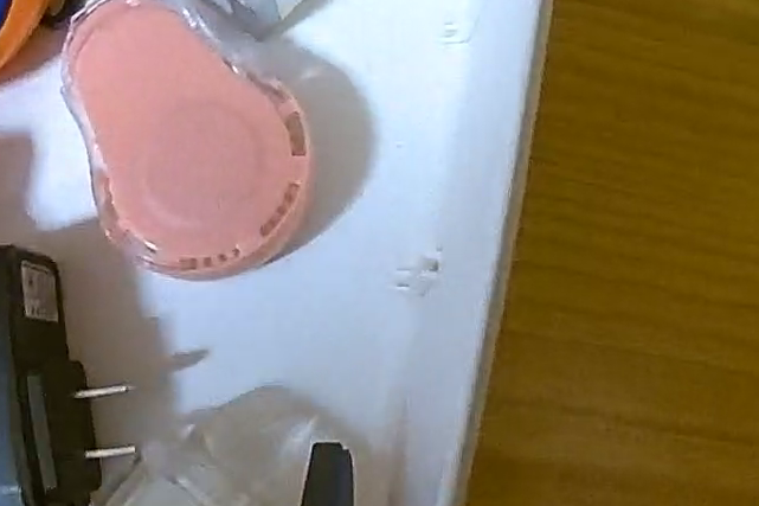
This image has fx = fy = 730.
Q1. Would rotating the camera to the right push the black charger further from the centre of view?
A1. yes

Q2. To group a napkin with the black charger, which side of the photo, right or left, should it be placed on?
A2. left

